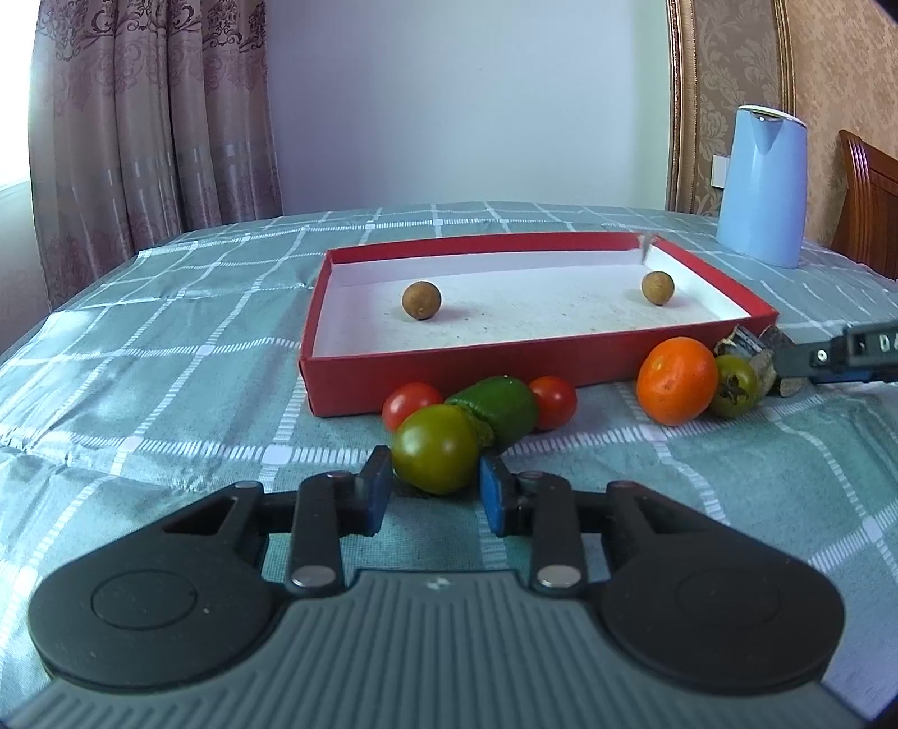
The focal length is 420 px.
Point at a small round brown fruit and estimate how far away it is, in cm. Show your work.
Location: (422, 299)
Edges: (408, 286), (435, 313)
Apparent size = sqrt((435 - 408)^2 + (313 - 286)^2) = 38 px
Physical size: about 2.6 cm
Distance from the camera = focal length * physical size / apparent size = 420 * 2.6 / 38 = 28.7 cm
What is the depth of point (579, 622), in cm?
5.0
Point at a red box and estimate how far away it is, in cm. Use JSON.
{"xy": [531, 304], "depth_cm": 30.9}
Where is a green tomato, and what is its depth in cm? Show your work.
Location: (435, 449)
Edges: (426, 407), (443, 494)
Apparent size = sqrt((443 - 426)^2 + (494 - 407)^2) = 89 px
Physical size: about 3.3 cm
Distance from the camera = focal length * physical size / apparent size = 420 * 3.3 / 89 = 15.6 cm
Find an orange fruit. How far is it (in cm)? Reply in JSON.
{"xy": [678, 375], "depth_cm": 17.4}
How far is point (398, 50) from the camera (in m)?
0.98
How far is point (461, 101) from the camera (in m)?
1.04
